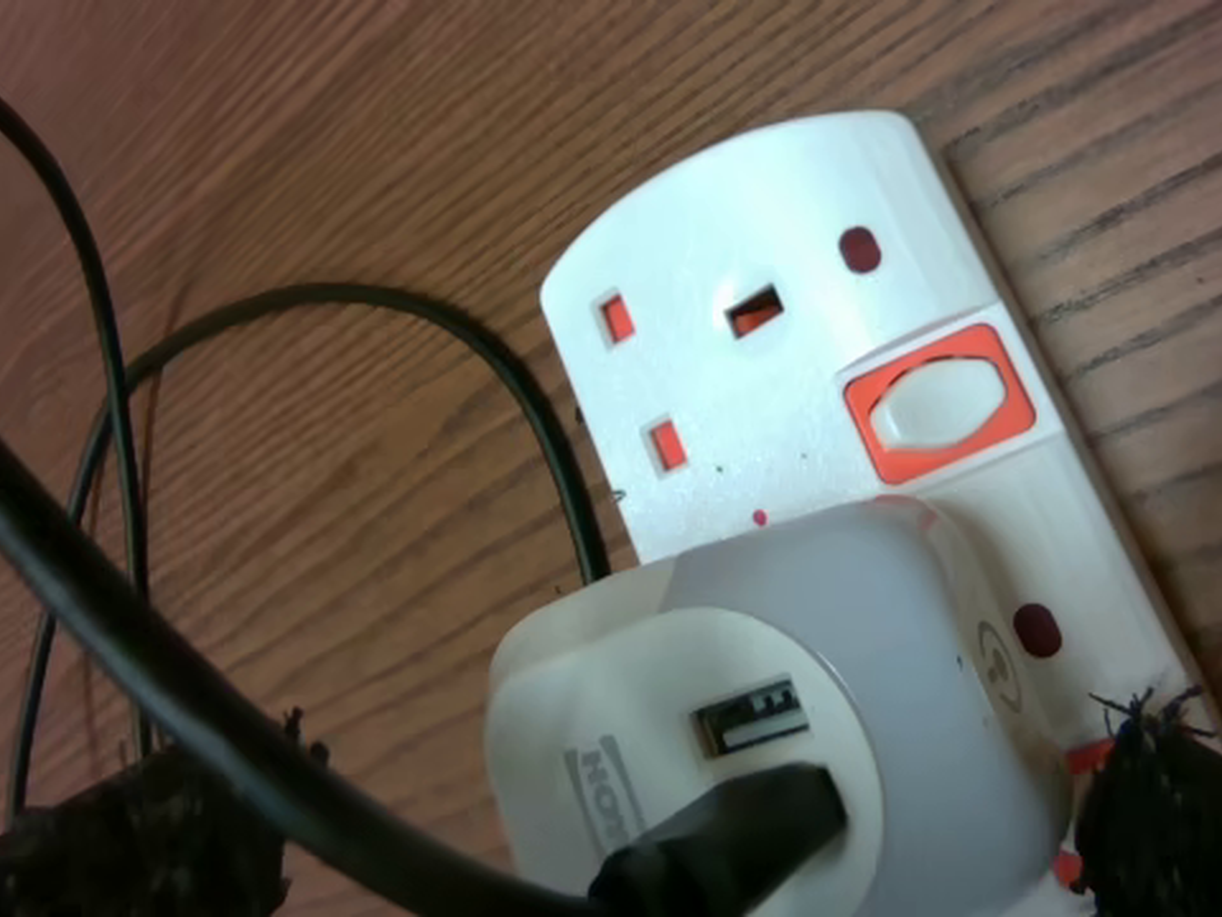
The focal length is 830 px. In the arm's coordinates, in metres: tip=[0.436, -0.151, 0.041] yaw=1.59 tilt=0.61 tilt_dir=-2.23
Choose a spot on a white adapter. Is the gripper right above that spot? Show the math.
White adapter: pixel (739, 689)
Where the gripper would land: (703, 758)
Offset right in the image: about 0.008 m
Offset up in the image: about 0.011 m
Image right, in the arm's axes = (cos(yaw), sin(yaw)) = (cos(1.59), sin(1.59)) = (-0.019, 1.000)
Image up, in the arm's axes = (-sin(yaw), cos(yaw)) = (-1.000, -0.019)
Move = offset right * image right + offset up * image up = 0.008 * (-0.019, 1.000) + 0.011 * (-1.000, -0.019) = (-0.011, 0.008) m
Target = tip + move = (0.436, -0.151) + (-0.011, 0.008) = (0.425, -0.143) m
Distance to move = sqrt((-0.011)^2 + 0.008^2) = 0.014 m
Lined up (within 0.02 m)? 0.014 < 0.02, so yes
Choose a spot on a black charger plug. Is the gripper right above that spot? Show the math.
Black charger plug: pixel (726, 841)
Where the gripper would land: (703, 758)
Offset right in the image: about 0.014 m
Offset up in the image: about 0.004 m
Image right, in the arm's axes = (cos(yaw), sin(yaw)) = (cos(1.59), sin(1.59)) = (-0.019, 1.000)
Image up, in the arm's axes = (-sin(yaw), cos(yaw)) = (-1.000, -0.019)
Move = offset right * image right + offset up * image up = 0.014 * (-0.019, 1.000) + 0.004 * (-1.000, -0.019) = (-0.004, 0.014) m
Target = tip + move = (0.436, -0.151) + (-0.004, 0.014) = (0.432, -0.137) m
Distance to move = sqrt((-0.004)^2 + 0.014^2) = 0.015 m
Lined up (within 0.02 m)? 0.015 < 0.02, so yes
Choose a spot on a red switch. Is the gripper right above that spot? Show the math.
Red switch: pixel (933, 406)
Where the gripper would land: (703, 758)
Offset right in the image: about 0.019 m
Offset up in the image: about 0.040 m
Image right, in the arm's axes = (cos(yaw), sin(yaw)) = (cos(1.59), sin(1.59)) = (-0.019, 1.000)
Image up, in the arm's axes = (-sin(yaw), cos(yaw)) = (-1.000, -0.019)
Move = offset right * image right + offset up * image up = 0.019 * (-0.019, 1.000) + 0.040 * (-1.000, -0.019) = (-0.040, 0.018) m
Target = tip + move = (0.436, -0.151) + (-0.040, 0.018) = (0.396, -0.133) m
Distance to move = sqrt((-0.040)^2 + 0.018^2) = 0.044 m
Lined up (within 0.02 m)? 0.044 >= 0.02, so no
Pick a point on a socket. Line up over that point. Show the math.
Socket: pixel (765, 255)
Where the gripper would land: (703, 758)
Offset right in the image: about -0.006 m (measured in the arm's xy plane; from this camera angle, the point appears right of the landing spot)
Offset up in the image: about 0.061 m
Image right, in the arm's axes = (cos(yaw), sin(yaw)) = (cos(1.59), sin(1.59)) = (-0.019, 1.000)
Image up, in the arm's axes = (-sin(yaw), cos(yaw)) = (-1.000, -0.019)
Move = offset right * image right + offset up * image up = -0.006 * (-0.019, 1.000) + 0.061 * (-1.000, -0.019) = (-0.061, -0.007) m
Target = tip + move = (0.436, -0.151) + (-0.061, -0.007) = (0.375, -0.158) m
Distance to move = sqrt((-0.061)^2 + (-0.007)^2) = 0.061 m
Lined up already (within 0.02 m)? 0.061 >= 0.02, so no
